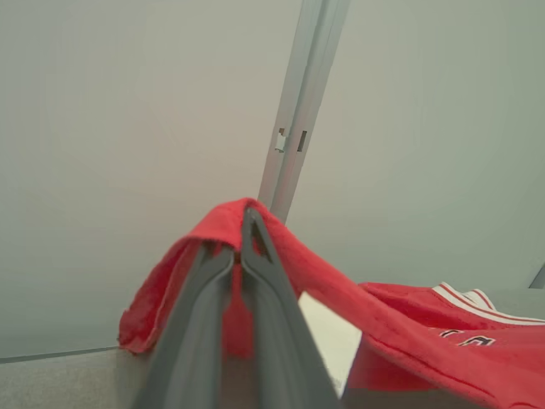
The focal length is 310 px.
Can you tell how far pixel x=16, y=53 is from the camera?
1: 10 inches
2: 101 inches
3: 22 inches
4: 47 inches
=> 1
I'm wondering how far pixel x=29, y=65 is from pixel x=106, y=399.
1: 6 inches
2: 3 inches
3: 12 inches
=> 3
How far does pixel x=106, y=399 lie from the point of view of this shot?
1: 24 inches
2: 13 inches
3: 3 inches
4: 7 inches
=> 4
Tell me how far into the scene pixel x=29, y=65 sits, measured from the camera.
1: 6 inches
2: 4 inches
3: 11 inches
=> 3
